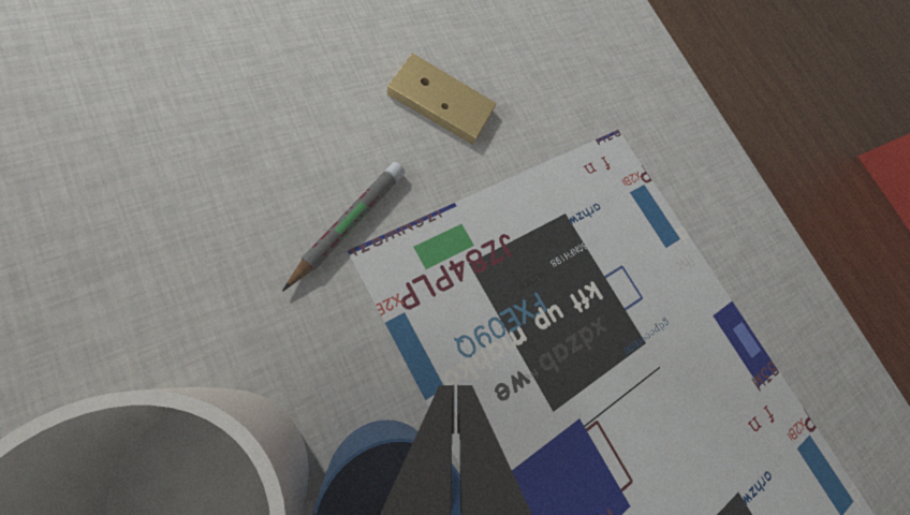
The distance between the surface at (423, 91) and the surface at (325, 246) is 0.115 meters.
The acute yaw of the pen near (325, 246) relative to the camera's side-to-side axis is 54 degrees.
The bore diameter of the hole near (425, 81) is 0.006 meters.
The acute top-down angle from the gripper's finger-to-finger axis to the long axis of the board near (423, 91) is 27 degrees.
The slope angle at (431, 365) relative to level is 0 degrees.
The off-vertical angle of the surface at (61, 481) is 2 degrees.
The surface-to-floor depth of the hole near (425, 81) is 0.005 meters.
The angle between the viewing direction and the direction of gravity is 21 degrees.
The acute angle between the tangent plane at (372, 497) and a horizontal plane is 0 degrees.
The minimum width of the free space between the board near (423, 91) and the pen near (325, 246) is 0.042 meters.
